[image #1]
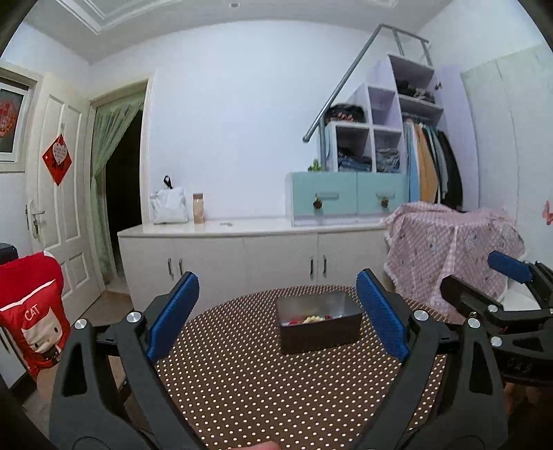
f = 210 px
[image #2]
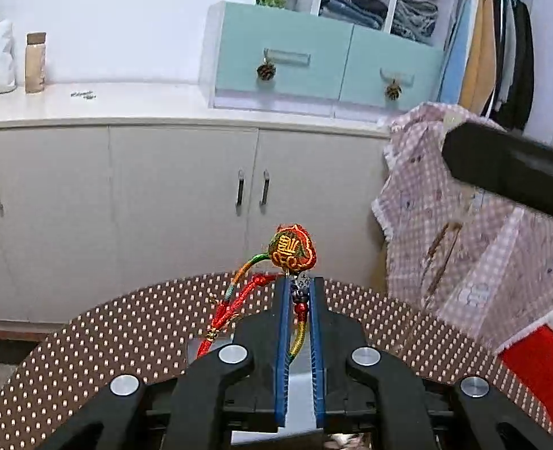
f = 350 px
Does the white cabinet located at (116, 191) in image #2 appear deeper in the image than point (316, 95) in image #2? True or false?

false

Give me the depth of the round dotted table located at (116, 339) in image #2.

13 inches

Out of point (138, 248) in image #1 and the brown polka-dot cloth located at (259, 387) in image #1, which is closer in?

the brown polka-dot cloth located at (259, 387) in image #1

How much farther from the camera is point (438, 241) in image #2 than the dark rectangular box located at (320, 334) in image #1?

22 inches

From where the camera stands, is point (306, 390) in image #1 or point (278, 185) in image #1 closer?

point (306, 390) in image #1

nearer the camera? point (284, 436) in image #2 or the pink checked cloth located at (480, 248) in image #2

point (284, 436) in image #2

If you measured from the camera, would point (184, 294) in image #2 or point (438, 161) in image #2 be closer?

point (184, 294) in image #2

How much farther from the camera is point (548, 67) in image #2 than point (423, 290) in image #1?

8 inches

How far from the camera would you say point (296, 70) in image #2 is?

35 inches

